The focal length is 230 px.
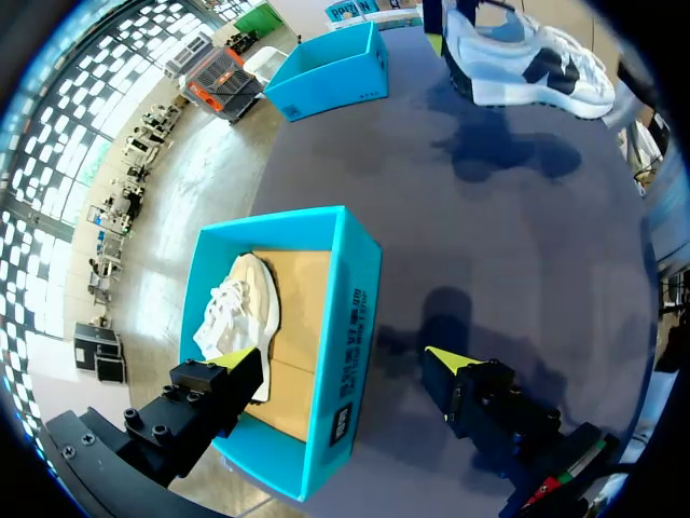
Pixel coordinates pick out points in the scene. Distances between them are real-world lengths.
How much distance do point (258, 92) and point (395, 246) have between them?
3.547 metres

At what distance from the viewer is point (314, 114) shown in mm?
544

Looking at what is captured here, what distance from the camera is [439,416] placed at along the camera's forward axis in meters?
0.255

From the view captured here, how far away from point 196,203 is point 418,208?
9.366ft

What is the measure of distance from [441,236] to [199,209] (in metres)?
2.714

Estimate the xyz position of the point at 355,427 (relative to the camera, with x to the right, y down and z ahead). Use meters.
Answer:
(0.019, 0.258, 0.293)

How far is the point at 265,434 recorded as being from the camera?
1.030ft

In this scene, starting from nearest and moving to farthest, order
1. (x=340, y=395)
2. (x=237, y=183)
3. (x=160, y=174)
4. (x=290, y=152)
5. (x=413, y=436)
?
(x=340, y=395), (x=413, y=436), (x=290, y=152), (x=237, y=183), (x=160, y=174)

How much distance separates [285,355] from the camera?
1.235 ft

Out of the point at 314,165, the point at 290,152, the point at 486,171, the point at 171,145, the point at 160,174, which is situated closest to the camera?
the point at 486,171

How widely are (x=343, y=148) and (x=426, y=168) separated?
195mm

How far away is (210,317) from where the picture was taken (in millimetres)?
332

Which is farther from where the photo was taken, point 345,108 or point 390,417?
point 345,108

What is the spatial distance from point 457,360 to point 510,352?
0.242 m

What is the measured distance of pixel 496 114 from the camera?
0.325m

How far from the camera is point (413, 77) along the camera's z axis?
0.443m

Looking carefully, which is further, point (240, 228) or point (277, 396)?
point (277, 396)

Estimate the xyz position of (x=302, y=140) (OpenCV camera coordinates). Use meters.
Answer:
(-0.106, -0.322, 0.526)

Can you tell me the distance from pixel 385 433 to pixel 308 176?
51.5 cm

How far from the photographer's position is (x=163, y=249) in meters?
2.530

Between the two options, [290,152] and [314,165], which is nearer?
[314,165]

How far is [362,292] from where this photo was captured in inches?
11.41

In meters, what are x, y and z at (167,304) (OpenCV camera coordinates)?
(-2.124, 0.489, 2.131)
